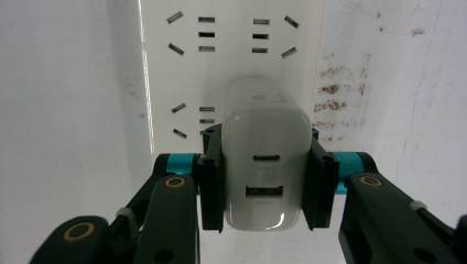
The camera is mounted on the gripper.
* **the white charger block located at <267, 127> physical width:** 0.029 m
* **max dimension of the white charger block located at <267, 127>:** 0.068 m
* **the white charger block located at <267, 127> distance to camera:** 0.079 m
